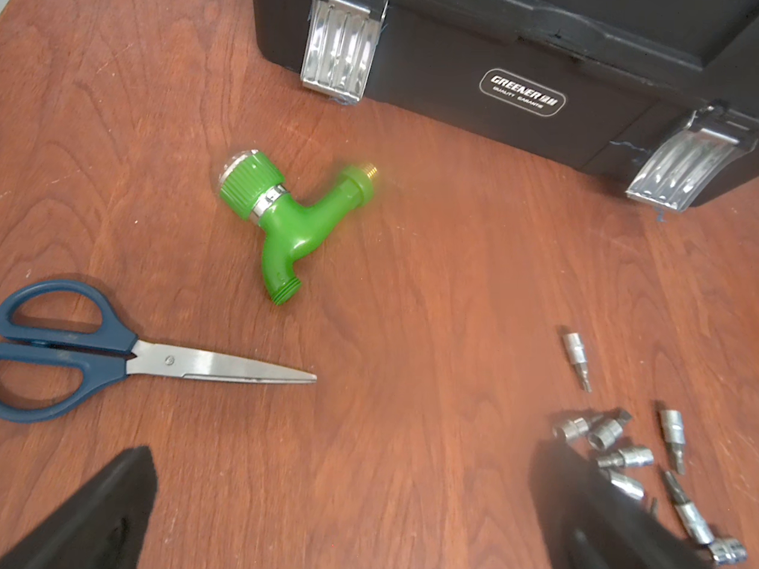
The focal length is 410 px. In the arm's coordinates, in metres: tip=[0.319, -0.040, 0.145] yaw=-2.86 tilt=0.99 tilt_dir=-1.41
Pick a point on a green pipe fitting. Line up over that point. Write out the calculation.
Green pipe fitting: pixel (253, 190)
Where the gripper would land: (301, 466)
Gap right in the picture ≈ -0.039 m
Gap up in the picture ≈ 0.133 m
Picture right, in the arm's axes = (cos(yaw), sin(yaw)) = (cos(-2.86), sin(-2.86)) = (-0.961, -0.278)
Picture up, in the arm's axes = (-sin(yaw), cos(yaw)) = (0.278, -0.961)
Move = gap right × picture right + gap up × picture up = -0.039 × (-0.961, -0.278) + 0.133 × (0.278, -0.961) = (0.074, -0.117) m
Target = tip + move = (0.319, -0.040) + (0.074, -0.117) = (0.393, -0.157) m
Length of the move = √(0.074² + (-0.117)²) = 0.138 m
Lined up before moving (within 0.02 m)? 0.138 ≥ 0.02, so no
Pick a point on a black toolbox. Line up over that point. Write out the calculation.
Black toolbox: pixel (662, 20)
Where the gripper would land: (301, 466)
Gap right in the picture ≈ 0.180 m
Gap up in the picture ≈ 0.203 m
Picture right, in the arm's axes = (cos(yaw), sin(yaw)) = (cos(-2.86), sin(-2.86)) = (-0.961, -0.278)
Picture up, in the arm's axes = (-sin(yaw), cos(yaw)) = (0.278, -0.961)
Move = gap right × picture right + gap up × picture up = 0.180 × (-0.961, -0.278) + 0.203 × (0.278, -0.961) = (-0.117, -0.245) m
Target = tip + move = (0.319, -0.040) + (-0.117, -0.245) = (0.202, -0.285) m
Length of the move = √((-0.117)² + (-0.245)²) = 0.272 m
Lined up before moving (within 0.02 m)? 0.272 ≥ 0.02, so no
